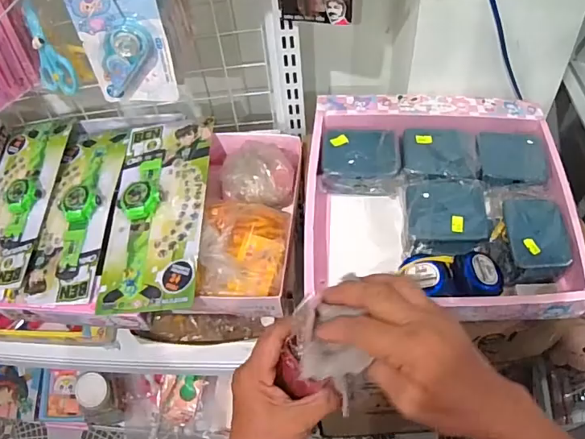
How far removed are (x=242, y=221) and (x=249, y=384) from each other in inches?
10.43

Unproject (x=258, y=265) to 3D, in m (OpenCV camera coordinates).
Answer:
(-0.038, 0.052, 0.560)

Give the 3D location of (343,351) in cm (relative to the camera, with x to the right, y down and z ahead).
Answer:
(3.5, 8.9, 32.6)

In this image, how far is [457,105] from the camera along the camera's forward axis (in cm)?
64.1

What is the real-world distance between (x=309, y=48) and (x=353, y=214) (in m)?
0.29

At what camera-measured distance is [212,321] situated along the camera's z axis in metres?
0.87

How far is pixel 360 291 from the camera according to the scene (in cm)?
33.0

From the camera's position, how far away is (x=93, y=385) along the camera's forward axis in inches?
41.13

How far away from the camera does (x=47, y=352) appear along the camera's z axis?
867 mm

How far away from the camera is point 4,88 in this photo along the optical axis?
1.797 ft

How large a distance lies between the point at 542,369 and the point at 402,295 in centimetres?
60.5

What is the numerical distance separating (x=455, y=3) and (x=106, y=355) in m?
0.84

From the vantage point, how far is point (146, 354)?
0.90m

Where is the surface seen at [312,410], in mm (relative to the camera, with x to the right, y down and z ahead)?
(15, 137, 338)

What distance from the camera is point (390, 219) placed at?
1.984 feet

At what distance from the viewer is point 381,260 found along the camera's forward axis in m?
0.58
